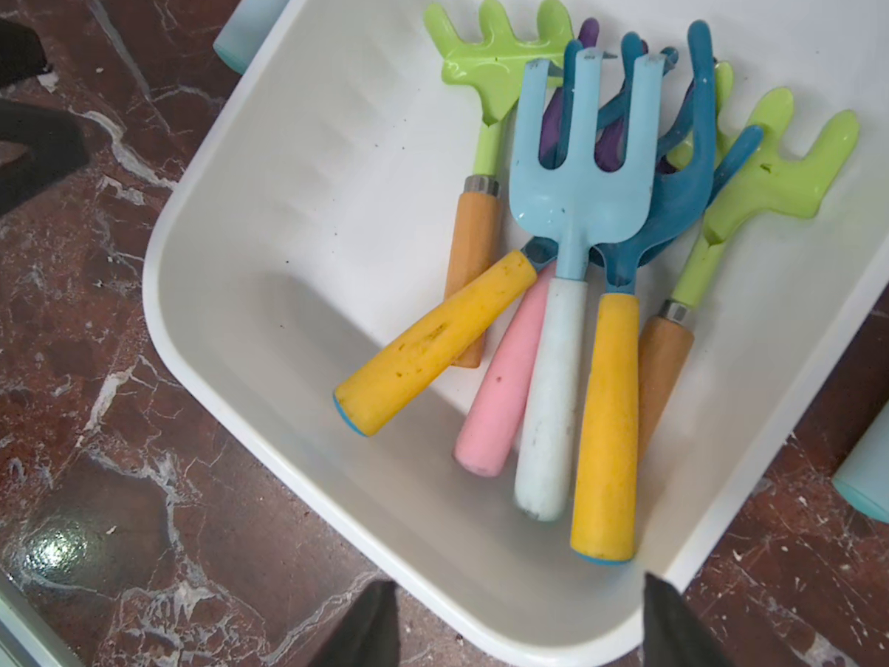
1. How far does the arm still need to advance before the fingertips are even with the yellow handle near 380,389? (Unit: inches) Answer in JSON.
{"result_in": 4.4}
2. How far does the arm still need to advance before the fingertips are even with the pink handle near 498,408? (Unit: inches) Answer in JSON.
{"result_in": 4.9}
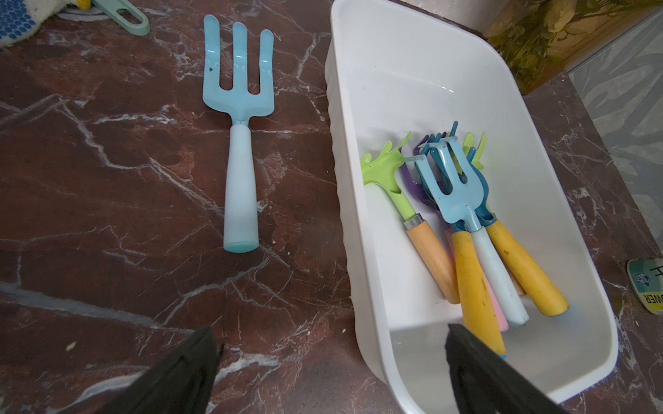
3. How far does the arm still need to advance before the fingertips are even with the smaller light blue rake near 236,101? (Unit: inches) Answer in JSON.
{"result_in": 6.9}
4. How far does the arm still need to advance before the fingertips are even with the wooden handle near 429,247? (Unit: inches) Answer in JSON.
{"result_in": 4.9}
